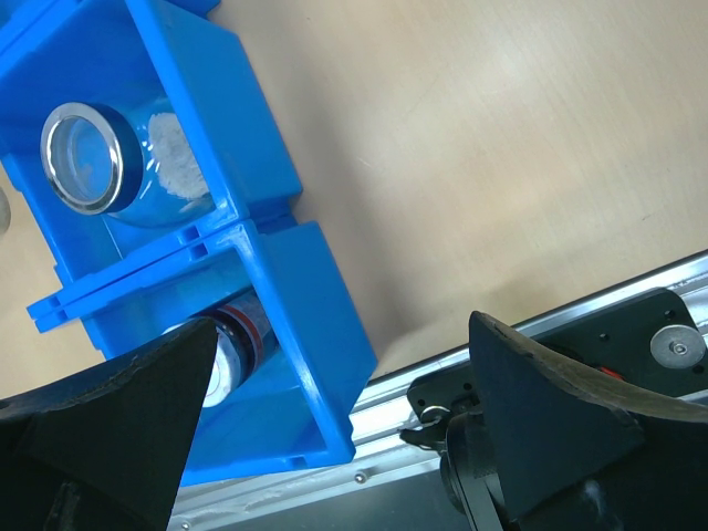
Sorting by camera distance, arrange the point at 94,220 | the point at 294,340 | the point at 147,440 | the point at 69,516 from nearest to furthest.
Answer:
the point at 69,516 < the point at 147,440 < the point at 294,340 < the point at 94,220

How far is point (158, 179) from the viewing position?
0.953 feet

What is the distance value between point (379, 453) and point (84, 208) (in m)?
0.296

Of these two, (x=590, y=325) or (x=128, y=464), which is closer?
(x=128, y=464)

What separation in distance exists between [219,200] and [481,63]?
18.8 cm

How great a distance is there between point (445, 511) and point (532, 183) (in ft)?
0.916

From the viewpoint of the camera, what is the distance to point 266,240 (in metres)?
0.256

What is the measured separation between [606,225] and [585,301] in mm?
53

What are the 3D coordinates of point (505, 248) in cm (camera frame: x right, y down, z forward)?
(10.4, -1.4, 30.5)

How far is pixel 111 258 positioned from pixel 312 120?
9.33 inches

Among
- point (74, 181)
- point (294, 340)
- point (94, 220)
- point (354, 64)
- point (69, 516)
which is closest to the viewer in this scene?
point (69, 516)

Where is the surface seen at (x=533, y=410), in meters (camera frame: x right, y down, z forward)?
(0.037, 0.030, 0.091)

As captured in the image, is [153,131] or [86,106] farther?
[153,131]

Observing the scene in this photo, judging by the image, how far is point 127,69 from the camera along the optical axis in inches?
12.32

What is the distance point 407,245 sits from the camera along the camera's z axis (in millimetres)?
326

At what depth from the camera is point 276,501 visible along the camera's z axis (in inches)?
17.02

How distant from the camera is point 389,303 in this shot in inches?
13.47

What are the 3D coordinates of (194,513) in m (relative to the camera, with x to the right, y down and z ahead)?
(-0.179, 0.271, 0.477)

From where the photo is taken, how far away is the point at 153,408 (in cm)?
10.6

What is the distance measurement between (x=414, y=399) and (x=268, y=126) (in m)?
0.241

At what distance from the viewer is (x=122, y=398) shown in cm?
9.3

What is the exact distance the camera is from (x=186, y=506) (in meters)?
0.479

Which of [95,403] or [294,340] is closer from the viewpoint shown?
[95,403]
